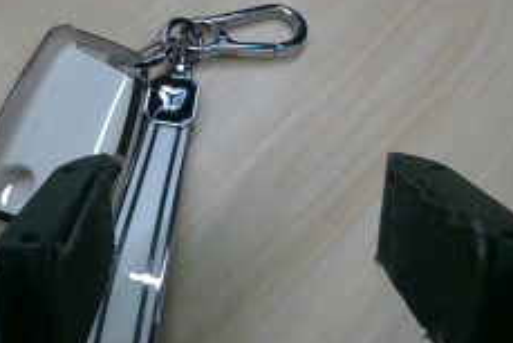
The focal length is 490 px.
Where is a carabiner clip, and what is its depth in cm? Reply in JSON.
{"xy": [216, 25], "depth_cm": 17.1}
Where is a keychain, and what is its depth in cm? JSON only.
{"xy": [104, 99], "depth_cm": 14.7}
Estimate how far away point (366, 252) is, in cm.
14.5
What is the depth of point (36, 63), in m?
0.149
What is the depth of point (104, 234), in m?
0.093
